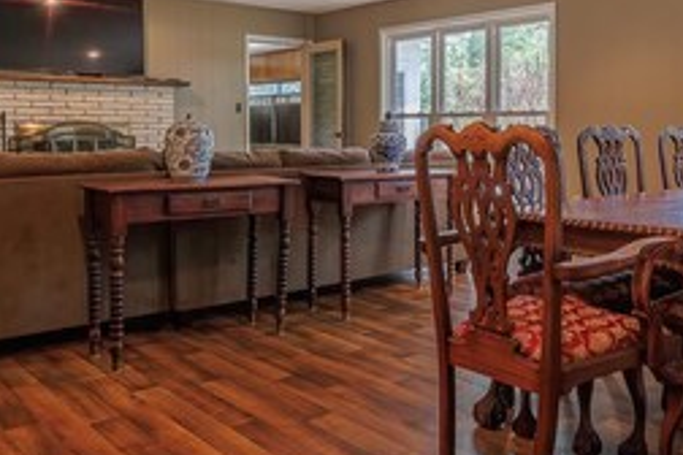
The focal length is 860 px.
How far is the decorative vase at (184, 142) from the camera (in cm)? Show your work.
Edge pixels: (187, 114), (187, 178)
Real size ≈ 29.3 cm
Size in pixels = 178 - 114 = 64 px
Depth = focal length * real size / size in pixels = 860 * 29.3 / 64 = 393.7 cm
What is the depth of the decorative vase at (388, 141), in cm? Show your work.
Edge pixels: (388, 111), (388, 171)
Real size ≈ 34.6 cm
Size in pixels = 171 - 111 = 60 px
Depth = focal length * real size / size in pixels = 860 * 34.6 / 60 = 495.9 cm
